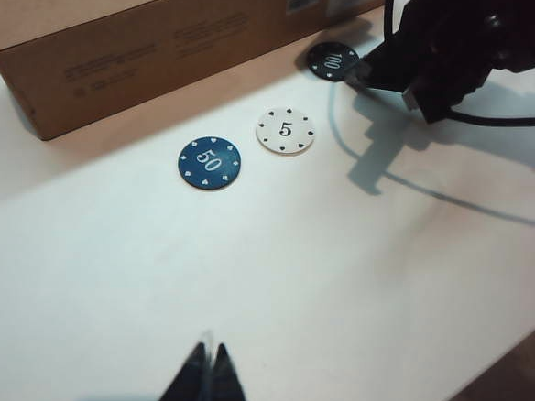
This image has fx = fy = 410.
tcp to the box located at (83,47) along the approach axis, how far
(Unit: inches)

Estimated 6.7 inches.

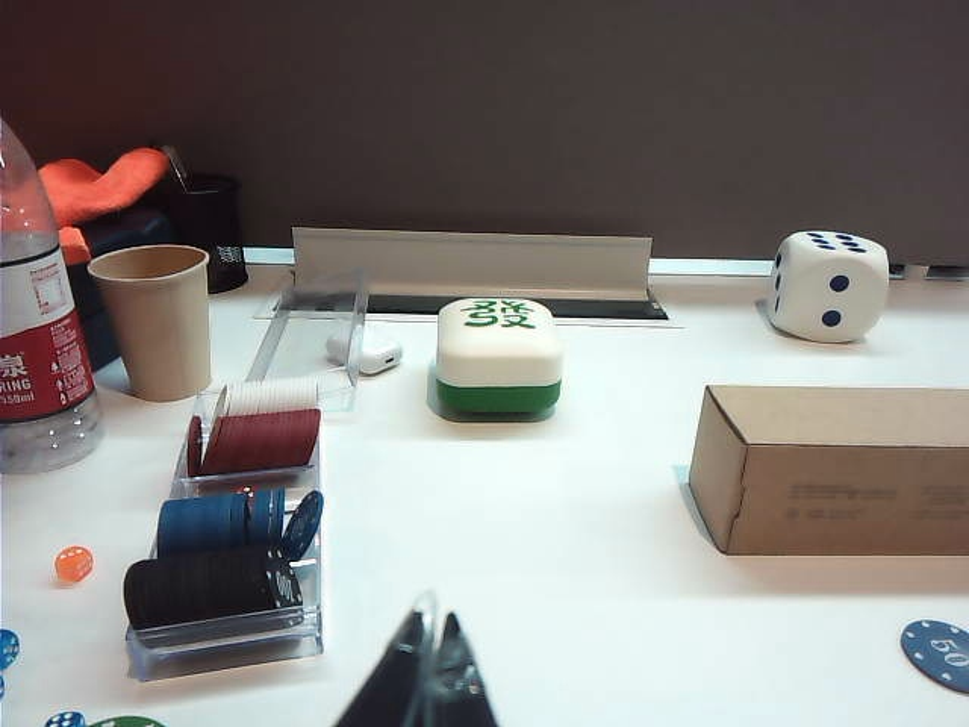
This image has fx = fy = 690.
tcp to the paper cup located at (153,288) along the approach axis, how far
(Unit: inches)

Estimated 13.3 inches.

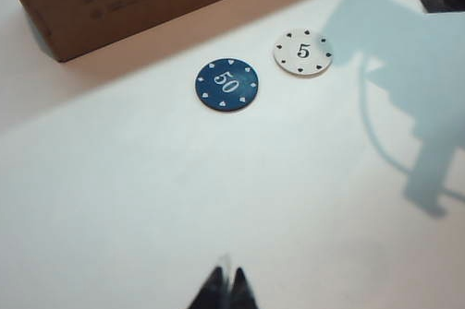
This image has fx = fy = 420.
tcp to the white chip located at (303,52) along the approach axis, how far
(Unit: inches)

Estimated 7.6 inches.

